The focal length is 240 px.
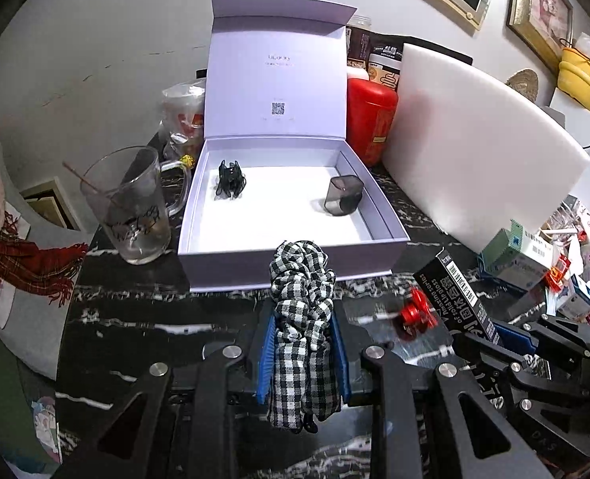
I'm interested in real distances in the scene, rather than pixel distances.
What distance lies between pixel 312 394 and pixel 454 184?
0.342 meters

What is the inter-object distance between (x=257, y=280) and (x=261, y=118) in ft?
0.809

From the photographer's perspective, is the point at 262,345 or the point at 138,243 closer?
the point at 262,345

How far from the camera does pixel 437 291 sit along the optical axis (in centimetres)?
13.6

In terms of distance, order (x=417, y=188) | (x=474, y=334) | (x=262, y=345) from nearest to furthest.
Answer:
(x=262, y=345)
(x=474, y=334)
(x=417, y=188)

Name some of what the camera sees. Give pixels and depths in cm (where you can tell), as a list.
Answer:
- small dark cube (342, 195): 29.9 cm
- black-and-white checked scrunchie (302, 288): 10.7 cm
- open white box (282, 206): 32.6 cm
- carton (457, 296): 12.4 cm
- glass mug (131, 208)
- black marble table (143, 324): 19.7 cm

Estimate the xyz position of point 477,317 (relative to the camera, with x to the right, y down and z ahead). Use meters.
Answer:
(0.113, 0.048, 0.114)

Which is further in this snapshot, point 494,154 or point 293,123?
point 293,123

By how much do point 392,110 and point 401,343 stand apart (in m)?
0.354

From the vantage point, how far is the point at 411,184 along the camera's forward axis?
1.208 feet

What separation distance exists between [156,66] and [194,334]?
0.570m

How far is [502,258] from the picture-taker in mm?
243

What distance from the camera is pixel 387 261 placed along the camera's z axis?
9.95 inches

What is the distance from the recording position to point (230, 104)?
0.319m

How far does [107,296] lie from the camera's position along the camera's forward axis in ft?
0.679

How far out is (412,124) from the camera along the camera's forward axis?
33.4 centimetres

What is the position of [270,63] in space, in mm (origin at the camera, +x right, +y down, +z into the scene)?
(-40, -273, 306)

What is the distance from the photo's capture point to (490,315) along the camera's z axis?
0.780 feet
